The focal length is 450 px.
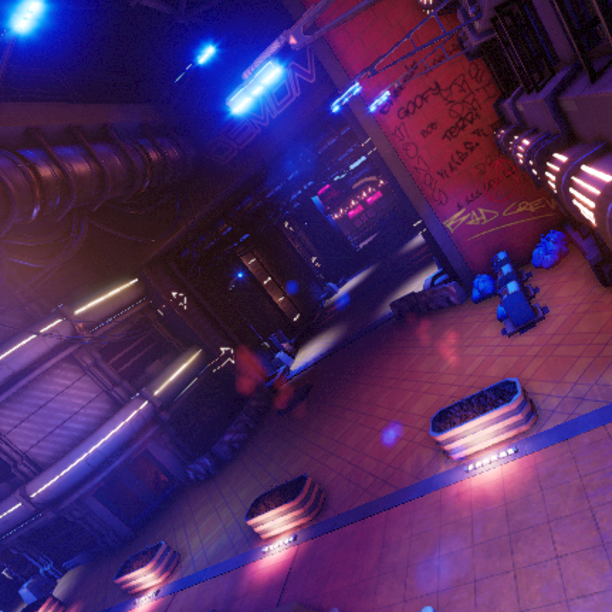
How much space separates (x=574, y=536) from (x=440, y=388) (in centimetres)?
688

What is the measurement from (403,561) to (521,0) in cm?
1022

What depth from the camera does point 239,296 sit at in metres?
30.6

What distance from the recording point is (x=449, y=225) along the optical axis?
1706 cm

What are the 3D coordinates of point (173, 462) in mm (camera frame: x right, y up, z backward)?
(-5975, -7301, -21204)

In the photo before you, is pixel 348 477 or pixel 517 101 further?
pixel 348 477

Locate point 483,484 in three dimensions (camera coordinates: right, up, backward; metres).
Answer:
(3.58, -3.61, -8.42)

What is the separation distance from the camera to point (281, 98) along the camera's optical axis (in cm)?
1914

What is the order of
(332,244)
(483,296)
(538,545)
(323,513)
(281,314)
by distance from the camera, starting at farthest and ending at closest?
(332,244)
(281,314)
(483,296)
(323,513)
(538,545)

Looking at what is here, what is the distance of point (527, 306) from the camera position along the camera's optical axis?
1242cm

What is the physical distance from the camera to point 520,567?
20.9ft

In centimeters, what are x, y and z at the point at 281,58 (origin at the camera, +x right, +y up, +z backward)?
(-74, 922, -1872)

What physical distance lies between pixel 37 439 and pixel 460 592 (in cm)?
1835

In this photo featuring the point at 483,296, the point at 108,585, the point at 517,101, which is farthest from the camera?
the point at 108,585

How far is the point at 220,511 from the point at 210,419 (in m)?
8.76

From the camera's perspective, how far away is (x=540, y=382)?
9.97 m

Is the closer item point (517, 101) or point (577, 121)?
point (577, 121)

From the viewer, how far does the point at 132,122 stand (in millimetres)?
17728

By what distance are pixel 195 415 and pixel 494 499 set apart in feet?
61.2

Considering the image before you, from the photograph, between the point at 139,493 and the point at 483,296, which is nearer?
the point at 483,296

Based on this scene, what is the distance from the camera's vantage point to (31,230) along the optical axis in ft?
71.0

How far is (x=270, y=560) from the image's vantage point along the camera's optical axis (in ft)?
37.2

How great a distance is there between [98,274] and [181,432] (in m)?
8.85
